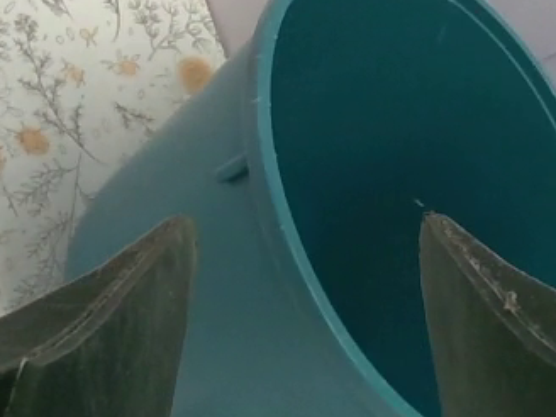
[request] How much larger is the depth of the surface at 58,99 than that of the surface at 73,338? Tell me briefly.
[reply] Around 41.2 centimeters deeper.
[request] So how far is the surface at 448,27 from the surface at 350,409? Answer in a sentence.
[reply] It's about 22.4 centimeters.
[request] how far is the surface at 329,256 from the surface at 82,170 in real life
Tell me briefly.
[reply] About 19.0 centimeters, straight-line.
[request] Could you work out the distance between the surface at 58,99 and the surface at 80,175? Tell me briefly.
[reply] About 6.1 centimeters.
